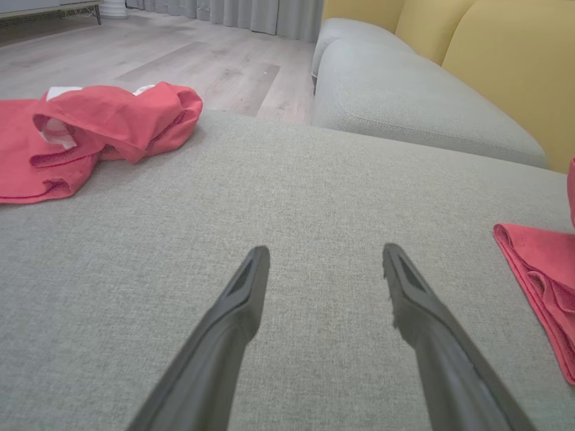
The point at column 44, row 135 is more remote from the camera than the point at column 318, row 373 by 99 mm.
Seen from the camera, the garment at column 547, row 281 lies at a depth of 200 mm.
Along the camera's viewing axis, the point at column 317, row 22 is 3298 mm out.
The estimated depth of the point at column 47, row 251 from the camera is 209 mm.
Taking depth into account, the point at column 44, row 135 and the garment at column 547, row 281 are 421 mm apart.
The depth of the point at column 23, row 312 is 176 mm.
